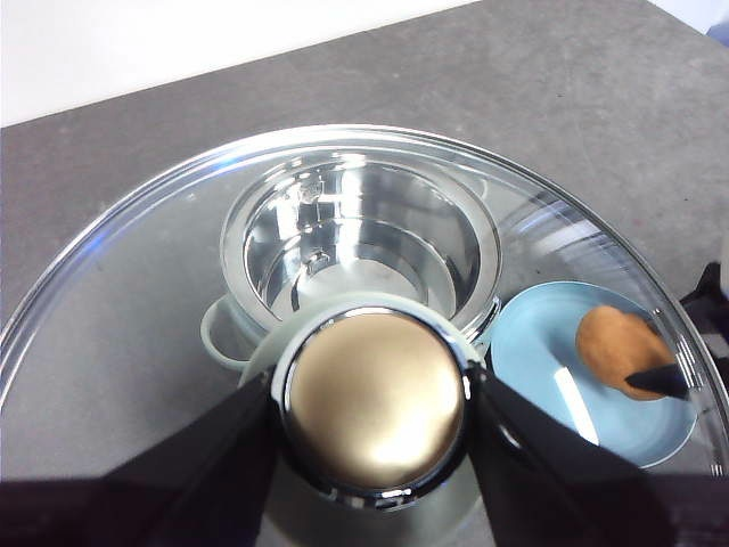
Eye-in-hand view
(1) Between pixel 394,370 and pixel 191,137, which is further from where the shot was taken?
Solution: Pixel 191,137.
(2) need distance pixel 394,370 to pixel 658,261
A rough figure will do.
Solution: 61 centimetres.
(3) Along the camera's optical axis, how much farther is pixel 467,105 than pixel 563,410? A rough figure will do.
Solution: 28 centimetres.
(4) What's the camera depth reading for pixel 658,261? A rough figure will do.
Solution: 62 centimetres.
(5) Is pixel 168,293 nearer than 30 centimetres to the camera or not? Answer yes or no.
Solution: No.
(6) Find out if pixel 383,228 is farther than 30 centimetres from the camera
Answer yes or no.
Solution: Yes.
